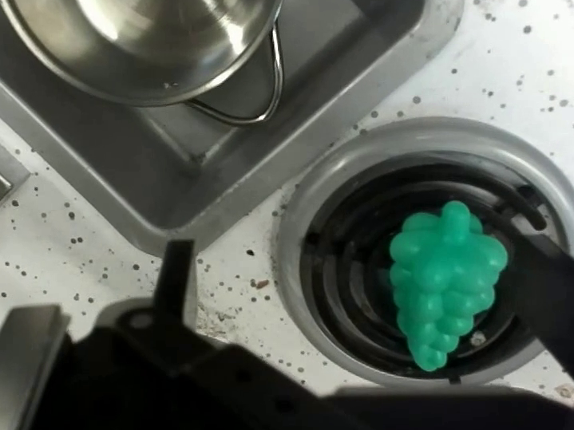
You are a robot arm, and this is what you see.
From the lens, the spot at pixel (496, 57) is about 0.23 m away.
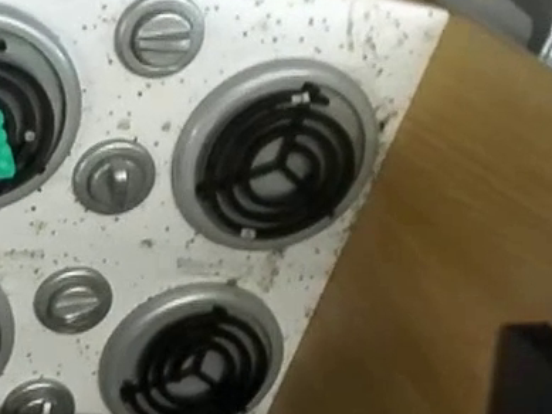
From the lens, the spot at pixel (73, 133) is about 0.61 m away.
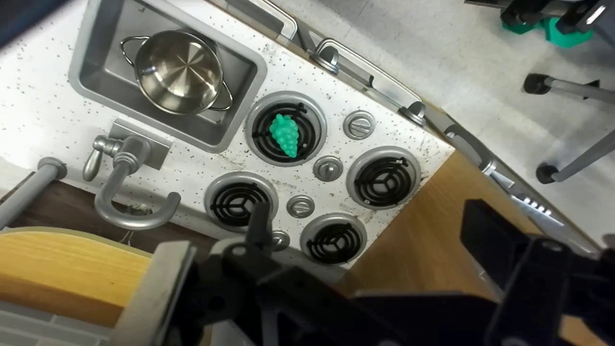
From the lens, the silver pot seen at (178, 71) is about 0.56 m away.
